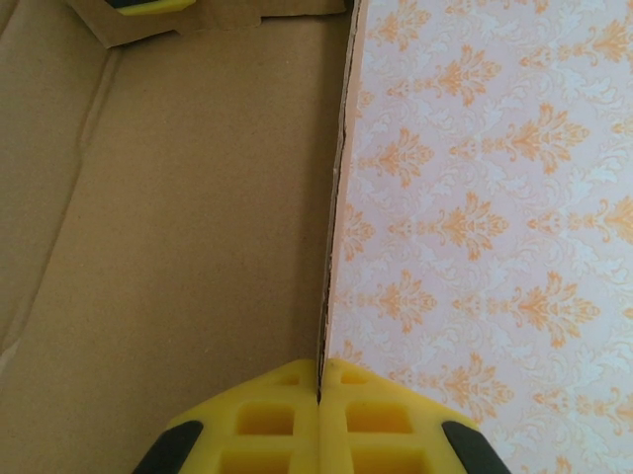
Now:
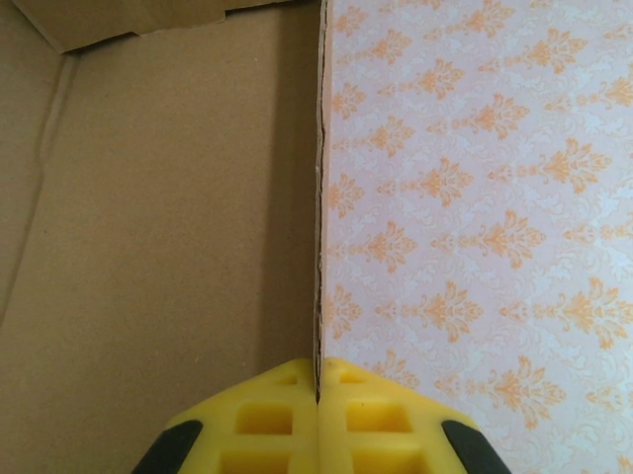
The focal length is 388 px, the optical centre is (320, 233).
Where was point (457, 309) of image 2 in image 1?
[479, 223]
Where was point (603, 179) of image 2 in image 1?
out of view
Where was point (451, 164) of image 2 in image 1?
[475, 52]
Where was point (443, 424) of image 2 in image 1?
on the gripper
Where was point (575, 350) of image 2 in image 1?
[614, 263]
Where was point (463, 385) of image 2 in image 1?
[484, 304]
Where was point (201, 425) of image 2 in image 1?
on the gripper
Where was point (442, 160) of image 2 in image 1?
[464, 48]
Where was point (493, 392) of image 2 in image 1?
[516, 311]
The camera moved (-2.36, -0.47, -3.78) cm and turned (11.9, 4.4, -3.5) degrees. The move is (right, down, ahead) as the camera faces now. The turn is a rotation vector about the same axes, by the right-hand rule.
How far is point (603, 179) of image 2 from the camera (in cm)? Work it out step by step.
Same point in image 1: out of view, so can't triangulate
Depth ≈ 36.5 cm
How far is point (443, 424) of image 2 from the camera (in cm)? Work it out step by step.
Same point in image 1: it moves with the camera, so can't triangulate
Depth ≈ 6.3 cm
